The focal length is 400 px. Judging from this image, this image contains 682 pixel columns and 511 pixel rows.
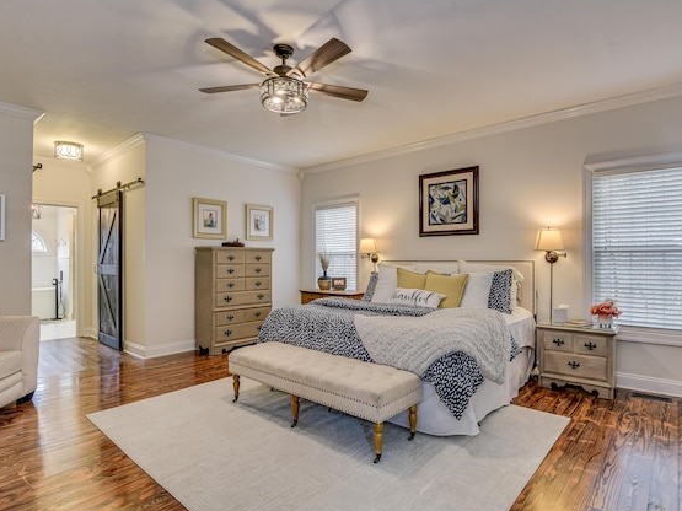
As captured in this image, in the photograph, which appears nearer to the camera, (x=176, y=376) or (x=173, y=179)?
(x=176, y=376)

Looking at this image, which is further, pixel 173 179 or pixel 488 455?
pixel 173 179

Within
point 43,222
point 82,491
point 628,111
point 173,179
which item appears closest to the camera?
point 82,491

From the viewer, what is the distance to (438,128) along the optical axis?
4.63 m

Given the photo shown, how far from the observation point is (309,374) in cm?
272

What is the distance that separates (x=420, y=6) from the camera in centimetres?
237

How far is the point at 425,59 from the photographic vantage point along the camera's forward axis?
300 centimetres

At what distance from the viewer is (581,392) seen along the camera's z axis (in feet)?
11.6

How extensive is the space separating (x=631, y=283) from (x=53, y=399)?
5279 mm

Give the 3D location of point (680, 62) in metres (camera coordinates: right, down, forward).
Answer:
(2.58, -1.47, 2.96)

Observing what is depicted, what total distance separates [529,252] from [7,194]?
5.35 meters

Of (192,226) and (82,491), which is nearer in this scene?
(82,491)

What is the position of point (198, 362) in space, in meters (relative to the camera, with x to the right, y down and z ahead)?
(-1.65, 1.25, 4.76)

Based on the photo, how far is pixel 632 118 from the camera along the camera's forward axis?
3.63 meters

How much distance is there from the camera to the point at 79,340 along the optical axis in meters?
6.09

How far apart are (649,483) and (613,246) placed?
2311mm

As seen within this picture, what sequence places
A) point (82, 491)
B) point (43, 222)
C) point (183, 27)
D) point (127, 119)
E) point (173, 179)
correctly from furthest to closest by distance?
point (43, 222) → point (173, 179) → point (127, 119) → point (183, 27) → point (82, 491)

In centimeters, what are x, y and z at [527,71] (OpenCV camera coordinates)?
(150, -147, 317)

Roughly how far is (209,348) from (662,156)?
5224 millimetres

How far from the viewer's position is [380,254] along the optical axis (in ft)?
18.6

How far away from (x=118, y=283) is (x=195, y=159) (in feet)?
6.35

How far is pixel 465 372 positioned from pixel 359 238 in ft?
11.5

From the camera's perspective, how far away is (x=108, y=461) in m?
2.48
